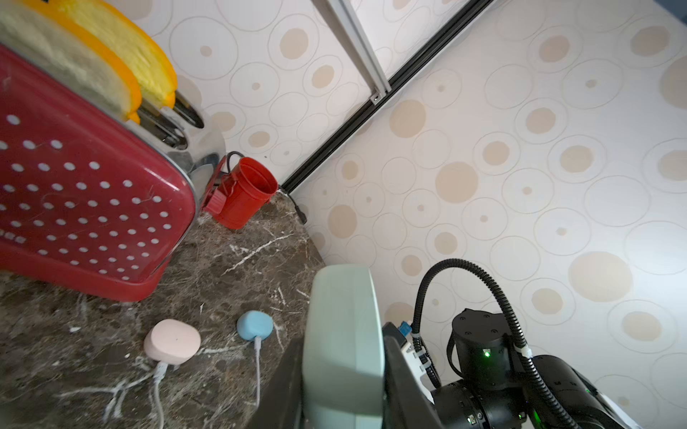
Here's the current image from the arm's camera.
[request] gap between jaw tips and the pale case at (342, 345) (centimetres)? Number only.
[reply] 1.9
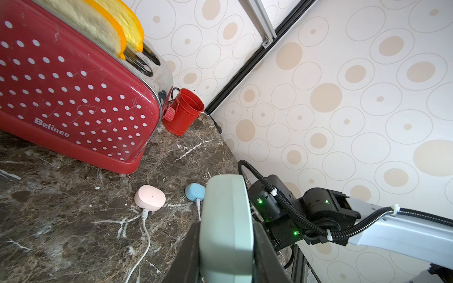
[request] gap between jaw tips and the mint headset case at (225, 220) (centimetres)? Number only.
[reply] 2.3
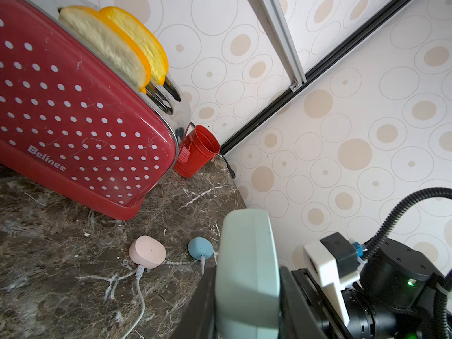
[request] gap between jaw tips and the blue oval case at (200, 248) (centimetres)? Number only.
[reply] 35.6
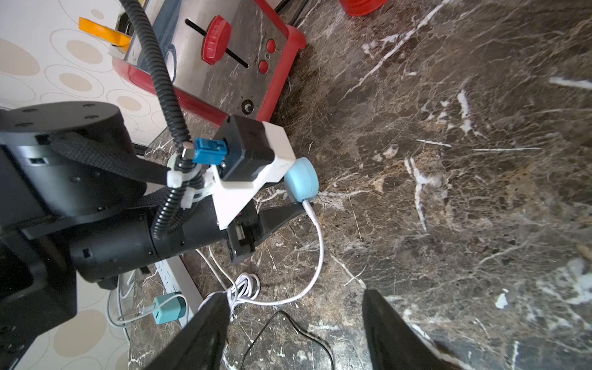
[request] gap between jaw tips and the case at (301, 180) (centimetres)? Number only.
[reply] 12.9
